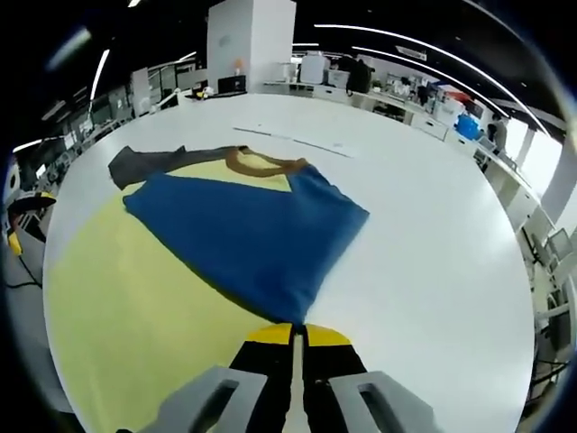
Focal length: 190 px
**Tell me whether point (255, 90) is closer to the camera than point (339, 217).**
nope

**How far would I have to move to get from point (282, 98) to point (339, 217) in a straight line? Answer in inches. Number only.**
33.3

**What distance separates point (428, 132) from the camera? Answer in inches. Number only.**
56.8

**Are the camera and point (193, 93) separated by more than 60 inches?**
nope

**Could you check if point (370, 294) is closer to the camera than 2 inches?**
nope

